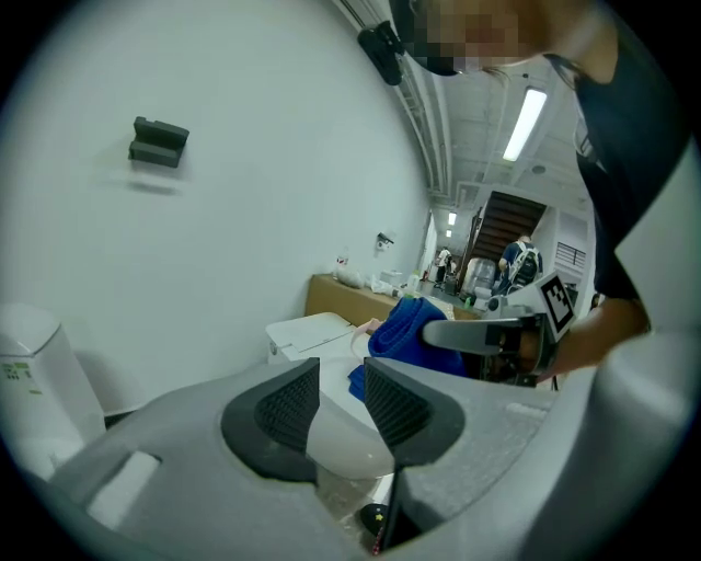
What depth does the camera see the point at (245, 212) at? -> About 58.0 centimetres
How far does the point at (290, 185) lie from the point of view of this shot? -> About 70.9 centimetres
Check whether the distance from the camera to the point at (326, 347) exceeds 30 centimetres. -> Yep
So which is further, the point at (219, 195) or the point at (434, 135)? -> The point at (434, 135)
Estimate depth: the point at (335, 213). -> About 103.3 centimetres
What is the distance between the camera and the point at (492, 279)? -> About 295.0 centimetres
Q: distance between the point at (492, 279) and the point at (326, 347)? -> About 407.8 centimetres
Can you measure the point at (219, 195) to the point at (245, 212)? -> About 12.2 centimetres
